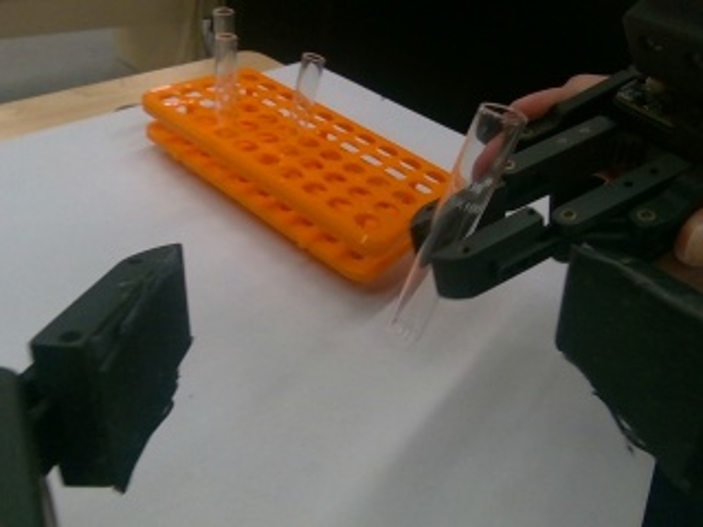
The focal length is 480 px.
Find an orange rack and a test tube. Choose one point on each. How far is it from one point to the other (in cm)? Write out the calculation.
Orange rack: at (326, 181), depth ≈ 33.9 cm
Test tube: at (497, 124), depth ≈ 13.8 cm
Gap across the image ≈ 5.1 cm
Depth gap = 33.9 − 13.8 = 20.1 cm
Straight-line distance = √(gap across the image² + depth gap²) = √(5.1² + 20.1²) = 20.7 cm
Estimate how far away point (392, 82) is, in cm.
121.5
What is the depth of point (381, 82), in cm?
123.8
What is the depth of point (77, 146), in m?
0.40
